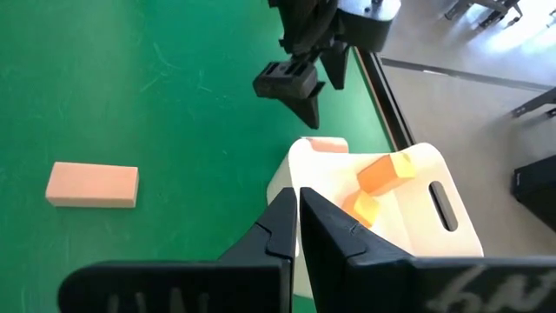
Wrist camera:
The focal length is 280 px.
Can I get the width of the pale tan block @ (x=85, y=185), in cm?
3.4
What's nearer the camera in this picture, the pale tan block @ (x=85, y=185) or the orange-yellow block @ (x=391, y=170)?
pale tan block
